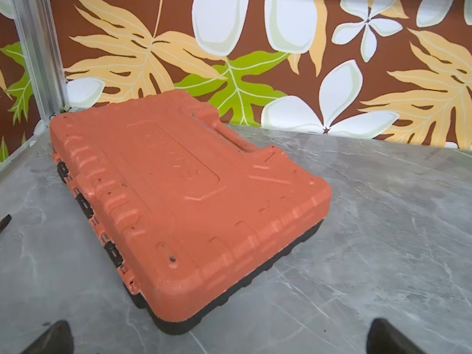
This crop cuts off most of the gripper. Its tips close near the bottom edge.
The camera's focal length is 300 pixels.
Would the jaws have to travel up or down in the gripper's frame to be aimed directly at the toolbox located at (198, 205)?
Down.
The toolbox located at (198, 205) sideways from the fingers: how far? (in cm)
1.6cm left.
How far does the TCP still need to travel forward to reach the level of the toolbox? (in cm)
14.1cm.
